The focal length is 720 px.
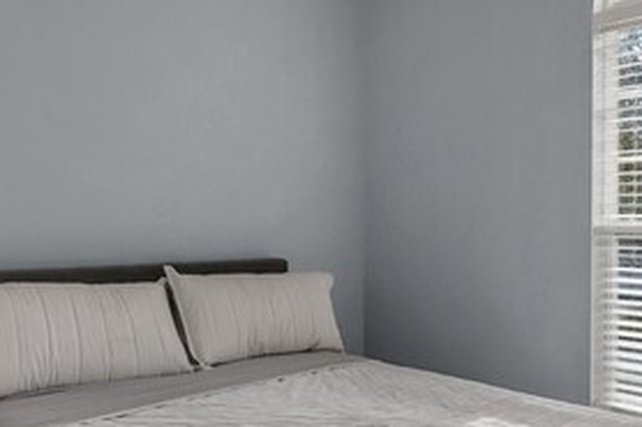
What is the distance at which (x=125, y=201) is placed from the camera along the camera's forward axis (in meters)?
3.12

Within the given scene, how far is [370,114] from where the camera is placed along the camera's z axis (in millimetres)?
4045

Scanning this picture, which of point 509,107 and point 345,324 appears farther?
point 345,324

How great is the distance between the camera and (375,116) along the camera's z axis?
402cm

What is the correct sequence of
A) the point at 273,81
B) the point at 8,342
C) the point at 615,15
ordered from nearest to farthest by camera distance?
the point at 8,342 → the point at 615,15 → the point at 273,81

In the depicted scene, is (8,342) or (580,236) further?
(580,236)

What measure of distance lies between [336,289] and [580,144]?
1.51 meters

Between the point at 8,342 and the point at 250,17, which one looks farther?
the point at 250,17

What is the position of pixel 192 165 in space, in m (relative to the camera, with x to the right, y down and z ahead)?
(-0.59, -0.22, 3.35)

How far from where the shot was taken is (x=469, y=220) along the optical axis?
11.6ft

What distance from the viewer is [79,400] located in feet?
7.43

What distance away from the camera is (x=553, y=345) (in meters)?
3.19

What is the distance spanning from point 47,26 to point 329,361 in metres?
1.74

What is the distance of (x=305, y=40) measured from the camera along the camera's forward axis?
3.80 metres

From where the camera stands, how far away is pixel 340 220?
3997mm

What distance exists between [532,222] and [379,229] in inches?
37.9

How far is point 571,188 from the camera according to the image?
314cm

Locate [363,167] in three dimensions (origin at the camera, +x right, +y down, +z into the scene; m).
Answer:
(0.24, -0.26, 4.09)

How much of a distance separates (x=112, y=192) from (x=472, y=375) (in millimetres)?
1889

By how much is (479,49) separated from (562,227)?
0.95 meters

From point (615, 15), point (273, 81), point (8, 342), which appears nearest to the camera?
point (8, 342)

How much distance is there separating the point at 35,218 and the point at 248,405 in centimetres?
122

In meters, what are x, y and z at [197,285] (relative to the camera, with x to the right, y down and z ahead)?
(-0.50, 0.29, 2.93)
